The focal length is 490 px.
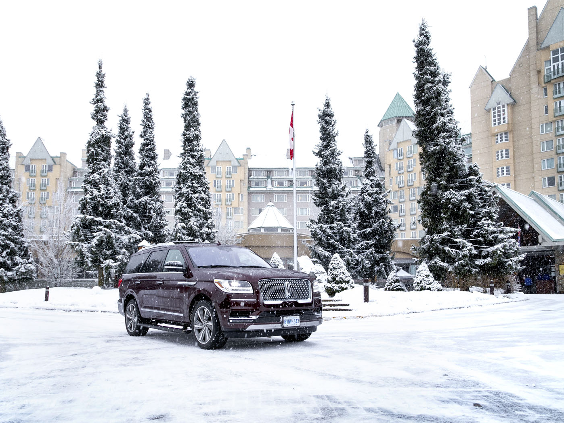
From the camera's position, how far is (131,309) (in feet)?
36.8

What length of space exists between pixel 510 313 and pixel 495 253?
1168cm

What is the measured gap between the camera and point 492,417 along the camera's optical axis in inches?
171

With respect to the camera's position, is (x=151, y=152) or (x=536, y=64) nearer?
(x=151, y=152)

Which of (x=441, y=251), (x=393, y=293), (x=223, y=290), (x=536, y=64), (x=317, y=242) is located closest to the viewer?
(x=223, y=290)

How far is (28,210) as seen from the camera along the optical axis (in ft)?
259

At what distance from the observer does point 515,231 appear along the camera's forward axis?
29431mm

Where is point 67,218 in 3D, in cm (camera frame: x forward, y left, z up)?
(4544, 1997, -66)

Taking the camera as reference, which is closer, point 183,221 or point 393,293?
point 393,293

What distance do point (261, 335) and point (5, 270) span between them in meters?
35.9

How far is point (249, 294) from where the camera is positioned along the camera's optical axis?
8.33 meters

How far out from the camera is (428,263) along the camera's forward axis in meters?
29.5

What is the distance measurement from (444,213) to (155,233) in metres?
23.3

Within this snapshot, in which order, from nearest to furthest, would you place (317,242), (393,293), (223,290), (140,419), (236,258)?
(140,419), (223,290), (236,258), (393,293), (317,242)

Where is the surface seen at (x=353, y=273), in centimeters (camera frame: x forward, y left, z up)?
(3790, -554, -478)

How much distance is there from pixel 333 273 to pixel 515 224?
2666 cm

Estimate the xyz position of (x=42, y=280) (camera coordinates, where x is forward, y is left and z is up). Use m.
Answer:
(41.40, 20.26, -5.84)

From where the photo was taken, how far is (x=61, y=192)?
4742cm

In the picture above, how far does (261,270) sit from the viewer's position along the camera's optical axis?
29.8 feet

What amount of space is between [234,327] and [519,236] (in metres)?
37.0

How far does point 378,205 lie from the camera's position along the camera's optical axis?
3923cm

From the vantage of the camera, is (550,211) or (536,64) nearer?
(550,211)

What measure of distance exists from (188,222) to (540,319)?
26.4m
